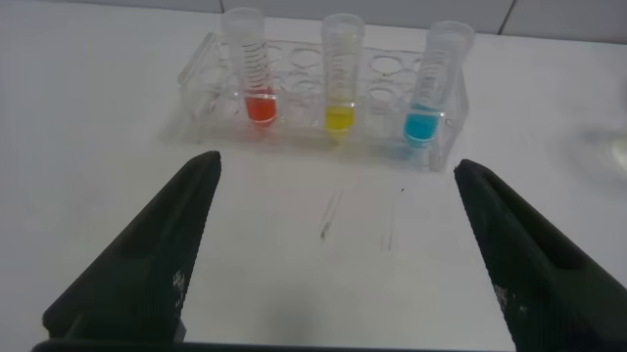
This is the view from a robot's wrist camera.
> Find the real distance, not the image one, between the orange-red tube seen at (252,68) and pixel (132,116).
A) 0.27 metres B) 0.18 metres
B
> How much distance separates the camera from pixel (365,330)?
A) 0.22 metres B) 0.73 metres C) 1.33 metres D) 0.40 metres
A
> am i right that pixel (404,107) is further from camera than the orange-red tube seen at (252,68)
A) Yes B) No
A
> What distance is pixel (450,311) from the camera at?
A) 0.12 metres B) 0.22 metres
B
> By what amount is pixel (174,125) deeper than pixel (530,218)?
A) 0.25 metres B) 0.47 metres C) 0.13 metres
A
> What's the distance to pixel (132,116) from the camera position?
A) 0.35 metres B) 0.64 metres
A
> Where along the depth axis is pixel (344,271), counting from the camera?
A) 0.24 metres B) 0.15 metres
A
